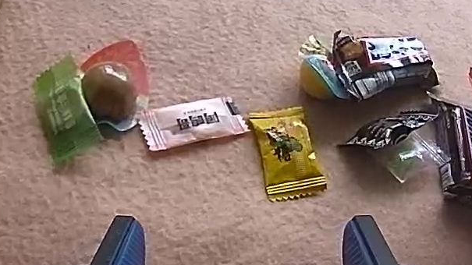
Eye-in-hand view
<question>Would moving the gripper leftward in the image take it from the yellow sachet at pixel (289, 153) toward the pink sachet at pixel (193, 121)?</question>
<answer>yes</answer>
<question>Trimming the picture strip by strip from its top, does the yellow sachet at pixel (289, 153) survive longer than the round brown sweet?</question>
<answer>yes</answer>
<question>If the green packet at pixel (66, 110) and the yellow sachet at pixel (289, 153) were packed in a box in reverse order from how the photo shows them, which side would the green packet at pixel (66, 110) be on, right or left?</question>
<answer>right</answer>
